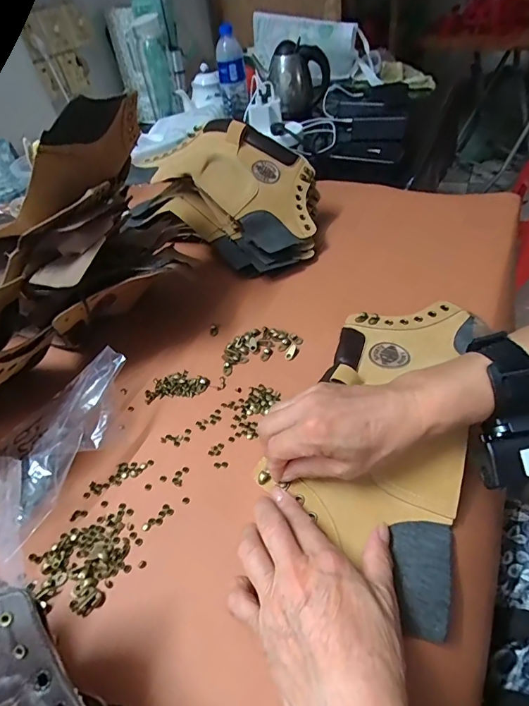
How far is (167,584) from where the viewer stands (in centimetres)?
28.6

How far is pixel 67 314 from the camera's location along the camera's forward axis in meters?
0.39

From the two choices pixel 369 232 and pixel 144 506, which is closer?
pixel 144 506

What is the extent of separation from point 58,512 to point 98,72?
1130 mm

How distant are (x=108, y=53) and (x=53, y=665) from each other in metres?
1.29

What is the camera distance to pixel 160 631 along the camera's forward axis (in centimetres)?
26.5

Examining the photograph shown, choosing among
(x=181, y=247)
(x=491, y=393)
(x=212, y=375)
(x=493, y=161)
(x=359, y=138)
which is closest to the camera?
(x=491, y=393)

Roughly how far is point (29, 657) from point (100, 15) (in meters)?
1.30

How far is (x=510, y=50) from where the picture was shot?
3.305 ft

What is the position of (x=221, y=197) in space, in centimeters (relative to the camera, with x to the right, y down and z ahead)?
(-5.5, -19.8, 51.2)

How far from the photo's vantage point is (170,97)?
41.77 inches

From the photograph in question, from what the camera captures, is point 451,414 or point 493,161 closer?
point 451,414

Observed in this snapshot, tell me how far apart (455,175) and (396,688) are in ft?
5.79

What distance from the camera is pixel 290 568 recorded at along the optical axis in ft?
0.78

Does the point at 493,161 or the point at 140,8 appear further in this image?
the point at 493,161

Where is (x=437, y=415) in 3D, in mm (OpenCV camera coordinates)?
(117, 42, 270)

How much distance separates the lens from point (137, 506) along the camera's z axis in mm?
330

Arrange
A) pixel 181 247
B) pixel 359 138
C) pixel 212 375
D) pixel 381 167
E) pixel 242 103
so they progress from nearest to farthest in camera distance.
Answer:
pixel 212 375, pixel 181 247, pixel 381 167, pixel 359 138, pixel 242 103

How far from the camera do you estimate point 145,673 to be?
248 mm

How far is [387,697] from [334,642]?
31 mm

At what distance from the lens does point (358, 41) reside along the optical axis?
101.0 cm

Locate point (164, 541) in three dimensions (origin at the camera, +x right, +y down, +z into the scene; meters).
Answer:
(-0.077, 0.145, 0.308)

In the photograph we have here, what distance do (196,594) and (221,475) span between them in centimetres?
9.0
